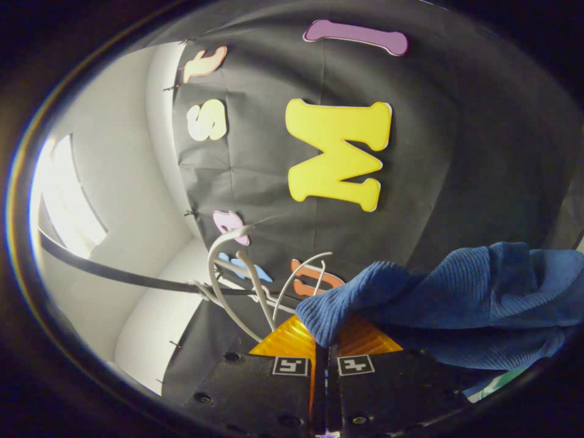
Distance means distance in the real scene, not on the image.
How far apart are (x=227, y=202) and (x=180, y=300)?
1.54 m

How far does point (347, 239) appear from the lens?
618 mm

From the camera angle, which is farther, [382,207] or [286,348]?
[382,207]

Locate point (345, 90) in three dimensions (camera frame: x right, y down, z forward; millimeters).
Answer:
(119, -374, 383)

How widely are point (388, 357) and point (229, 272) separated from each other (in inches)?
47.62

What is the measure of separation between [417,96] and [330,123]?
244mm

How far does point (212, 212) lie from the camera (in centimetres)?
95.6

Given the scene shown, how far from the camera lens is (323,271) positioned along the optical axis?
727 mm

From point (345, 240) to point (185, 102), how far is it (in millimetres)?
1021

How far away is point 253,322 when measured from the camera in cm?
119.0

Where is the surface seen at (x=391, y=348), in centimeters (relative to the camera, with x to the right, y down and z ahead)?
(4.7, 7.5, 6.8)

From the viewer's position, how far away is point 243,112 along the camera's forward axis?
0.58 m

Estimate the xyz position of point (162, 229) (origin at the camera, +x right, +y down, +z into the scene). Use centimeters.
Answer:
(-154.9, 12.7, 192.4)

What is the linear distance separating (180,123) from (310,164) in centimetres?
77.5

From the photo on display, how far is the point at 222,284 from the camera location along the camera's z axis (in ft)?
4.09

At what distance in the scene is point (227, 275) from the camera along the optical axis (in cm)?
117.2

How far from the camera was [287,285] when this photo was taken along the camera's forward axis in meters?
0.90

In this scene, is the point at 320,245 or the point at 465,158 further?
the point at 320,245

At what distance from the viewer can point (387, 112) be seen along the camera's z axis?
0.36m

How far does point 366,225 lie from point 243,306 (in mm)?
1090

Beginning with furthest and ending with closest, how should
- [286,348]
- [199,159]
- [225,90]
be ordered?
[199,159] → [225,90] → [286,348]

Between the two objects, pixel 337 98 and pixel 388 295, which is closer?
pixel 388 295

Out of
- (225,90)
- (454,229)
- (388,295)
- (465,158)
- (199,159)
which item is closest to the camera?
(388,295)
